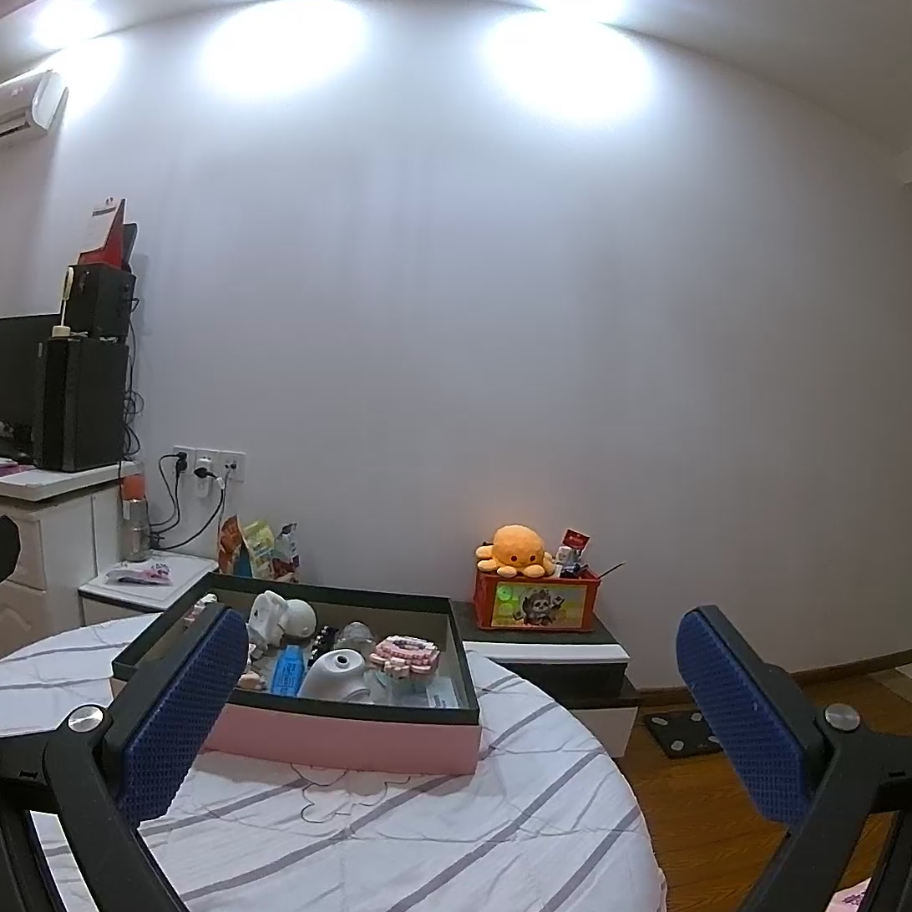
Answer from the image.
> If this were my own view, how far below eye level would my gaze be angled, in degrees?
around 6°
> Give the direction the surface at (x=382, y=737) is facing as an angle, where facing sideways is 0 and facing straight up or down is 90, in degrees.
around 6°
